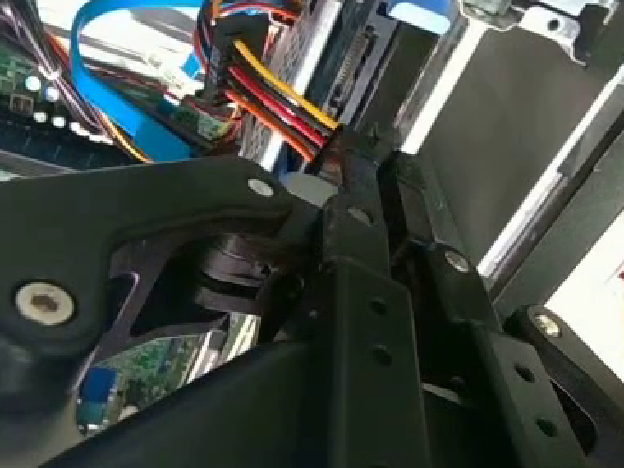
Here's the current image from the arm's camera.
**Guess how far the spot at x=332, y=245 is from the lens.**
11.0 cm

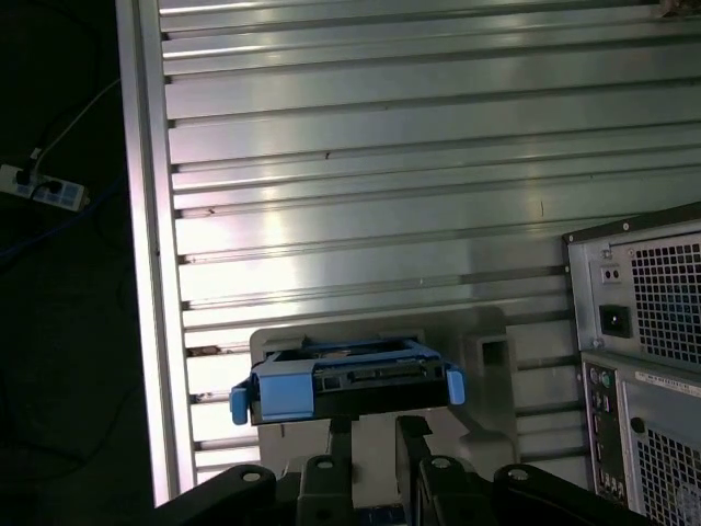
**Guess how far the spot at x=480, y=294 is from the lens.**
37.8 cm

